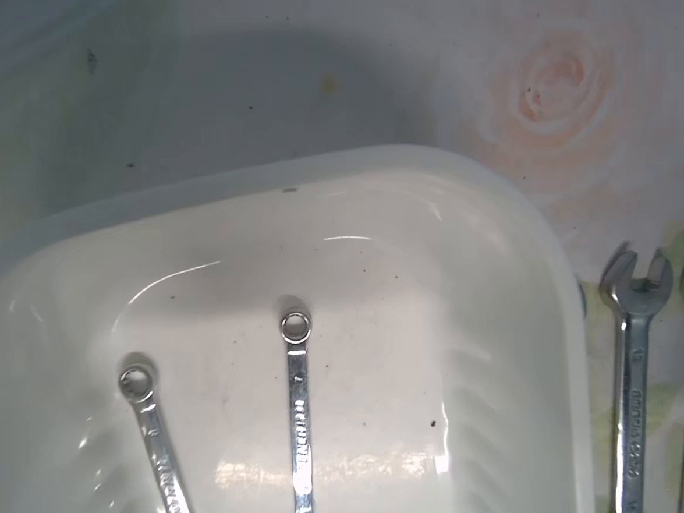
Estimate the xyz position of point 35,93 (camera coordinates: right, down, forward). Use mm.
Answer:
(-109, -53, 141)

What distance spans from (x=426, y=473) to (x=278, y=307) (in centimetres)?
9.6

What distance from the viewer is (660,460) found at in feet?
0.596

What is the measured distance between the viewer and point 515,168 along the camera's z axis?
6.44 inches

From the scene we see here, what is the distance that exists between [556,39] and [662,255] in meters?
0.093

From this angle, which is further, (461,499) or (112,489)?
(461,499)

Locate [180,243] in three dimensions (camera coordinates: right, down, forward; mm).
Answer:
(-63, -4, 148)

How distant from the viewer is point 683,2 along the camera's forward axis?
169 millimetres

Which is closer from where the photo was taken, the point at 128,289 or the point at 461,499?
the point at 128,289

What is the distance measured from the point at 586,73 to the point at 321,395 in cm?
15.5

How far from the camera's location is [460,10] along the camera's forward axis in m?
0.158

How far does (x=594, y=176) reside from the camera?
0.168 meters

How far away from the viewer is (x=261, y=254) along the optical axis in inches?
5.99

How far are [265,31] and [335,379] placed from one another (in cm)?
12.5

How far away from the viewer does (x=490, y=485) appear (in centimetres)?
17.1

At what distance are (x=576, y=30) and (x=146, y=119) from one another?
161 millimetres

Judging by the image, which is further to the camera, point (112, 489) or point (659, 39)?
point (659, 39)

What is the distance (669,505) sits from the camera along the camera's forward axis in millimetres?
184

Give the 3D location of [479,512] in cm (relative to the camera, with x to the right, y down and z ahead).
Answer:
(6.3, 11.1, 17.2)

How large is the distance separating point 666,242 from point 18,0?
25.8 centimetres

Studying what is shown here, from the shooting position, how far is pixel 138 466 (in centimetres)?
14.8
